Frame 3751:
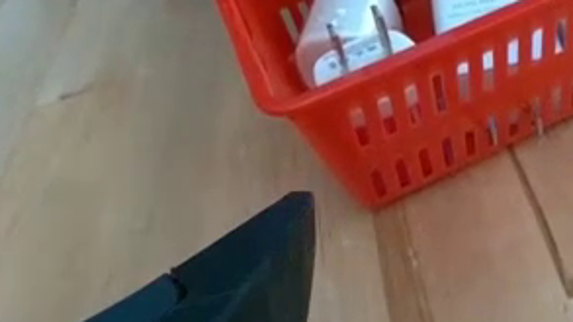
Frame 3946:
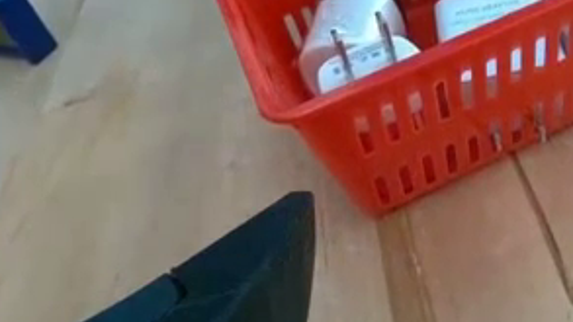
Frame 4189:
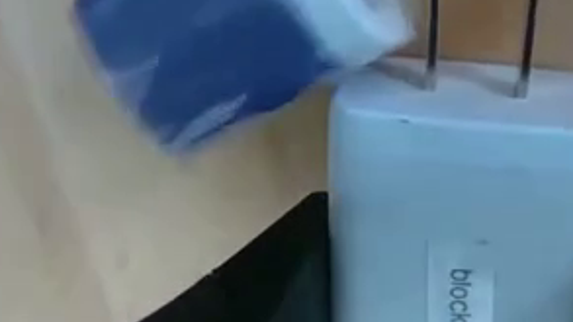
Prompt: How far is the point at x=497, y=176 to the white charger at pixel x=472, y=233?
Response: approx. 0.9 cm

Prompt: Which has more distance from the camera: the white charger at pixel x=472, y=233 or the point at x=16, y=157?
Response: the point at x=16, y=157

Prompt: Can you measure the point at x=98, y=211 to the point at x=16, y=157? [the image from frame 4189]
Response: approx. 1.7 cm

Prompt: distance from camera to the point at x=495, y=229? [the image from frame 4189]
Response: approx. 8.0 cm

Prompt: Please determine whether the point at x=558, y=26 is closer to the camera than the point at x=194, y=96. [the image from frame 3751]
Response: yes

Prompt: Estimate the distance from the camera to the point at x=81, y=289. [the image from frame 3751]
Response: approx. 20.7 cm

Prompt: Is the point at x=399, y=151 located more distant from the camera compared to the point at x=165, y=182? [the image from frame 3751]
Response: no

